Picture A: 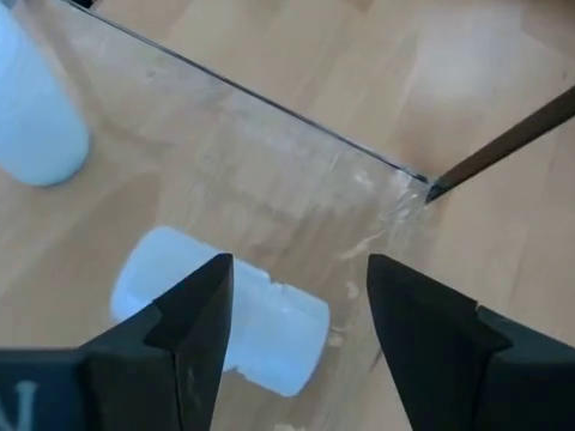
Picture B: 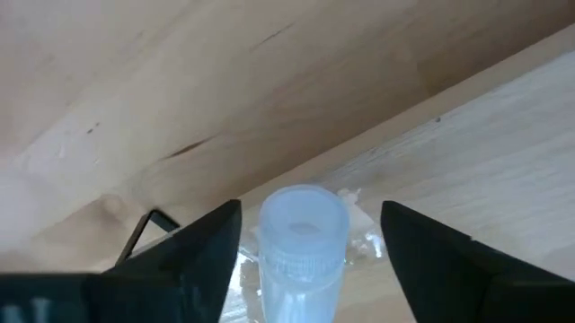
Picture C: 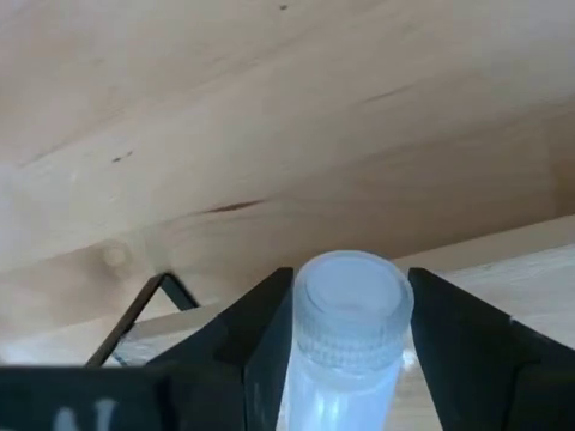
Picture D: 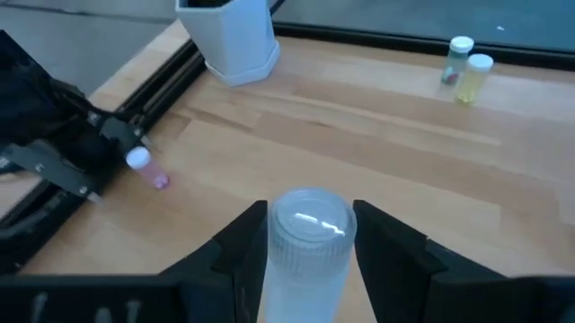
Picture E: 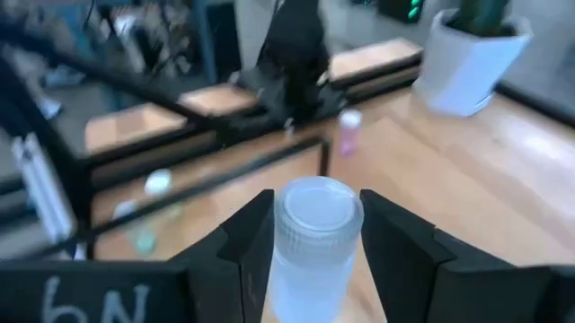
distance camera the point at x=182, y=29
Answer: 229.0 centimeters
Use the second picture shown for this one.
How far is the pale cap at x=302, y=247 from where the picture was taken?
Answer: 9.8 centimeters
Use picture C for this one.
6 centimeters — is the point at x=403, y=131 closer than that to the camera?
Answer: No
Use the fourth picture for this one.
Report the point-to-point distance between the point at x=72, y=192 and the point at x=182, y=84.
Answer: 24.0 centimeters
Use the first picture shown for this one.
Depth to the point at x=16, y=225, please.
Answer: 13.2 centimeters
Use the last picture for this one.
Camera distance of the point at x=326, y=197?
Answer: 11.0 centimeters
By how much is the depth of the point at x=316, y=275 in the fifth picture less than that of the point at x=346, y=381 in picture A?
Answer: 7.5 centimeters
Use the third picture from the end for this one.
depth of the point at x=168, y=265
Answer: 20.3 centimeters
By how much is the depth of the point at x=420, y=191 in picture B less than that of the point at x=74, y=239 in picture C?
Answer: 9.5 centimeters
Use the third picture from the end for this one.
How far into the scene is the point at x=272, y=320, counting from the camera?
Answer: 7.1 centimeters
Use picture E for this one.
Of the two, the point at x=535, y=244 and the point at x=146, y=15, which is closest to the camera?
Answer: The point at x=535, y=244
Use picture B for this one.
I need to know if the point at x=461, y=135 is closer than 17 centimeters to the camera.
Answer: Yes
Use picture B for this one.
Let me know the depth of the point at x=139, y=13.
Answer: 12.1 centimeters
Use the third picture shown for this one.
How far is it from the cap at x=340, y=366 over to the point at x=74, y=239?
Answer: 16.6 centimeters
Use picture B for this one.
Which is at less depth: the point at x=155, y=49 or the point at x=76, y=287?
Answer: The point at x=76, y=287
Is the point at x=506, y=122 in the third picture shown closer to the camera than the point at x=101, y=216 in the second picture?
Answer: Yes
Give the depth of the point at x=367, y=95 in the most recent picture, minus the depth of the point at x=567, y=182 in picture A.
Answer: 32.0 centimeters
